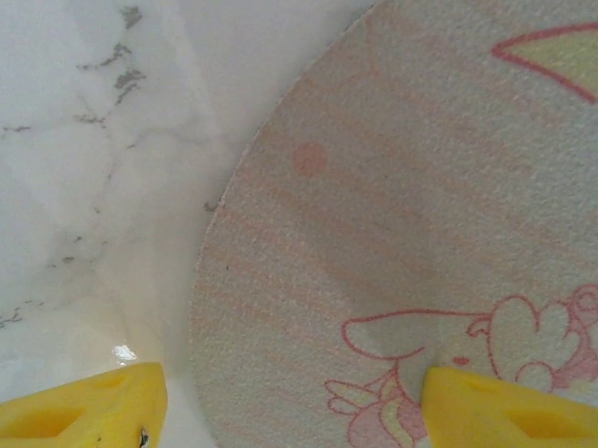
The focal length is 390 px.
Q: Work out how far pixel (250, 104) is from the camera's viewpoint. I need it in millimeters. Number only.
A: 71
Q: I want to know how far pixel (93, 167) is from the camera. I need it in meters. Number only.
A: 0.076
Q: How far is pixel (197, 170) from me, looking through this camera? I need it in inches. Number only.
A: 3.0
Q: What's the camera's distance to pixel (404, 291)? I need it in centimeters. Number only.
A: 8.5
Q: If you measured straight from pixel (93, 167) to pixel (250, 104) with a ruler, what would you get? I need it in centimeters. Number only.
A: 3.3
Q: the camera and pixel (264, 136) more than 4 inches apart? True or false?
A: False
